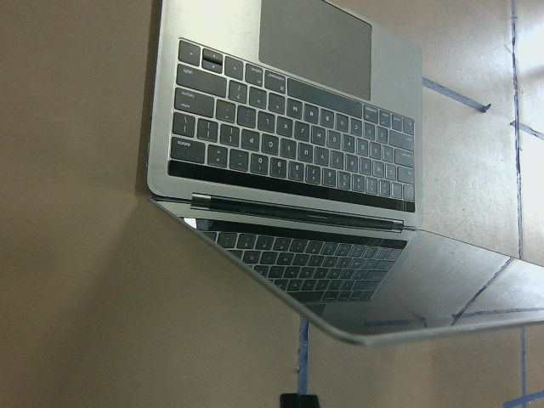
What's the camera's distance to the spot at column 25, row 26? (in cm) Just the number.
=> 24.7
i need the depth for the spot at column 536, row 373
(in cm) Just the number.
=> 57.5
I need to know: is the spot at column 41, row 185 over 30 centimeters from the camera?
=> No
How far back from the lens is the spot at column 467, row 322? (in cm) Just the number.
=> 15.6
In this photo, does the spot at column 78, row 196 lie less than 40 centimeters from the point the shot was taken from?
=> Yes
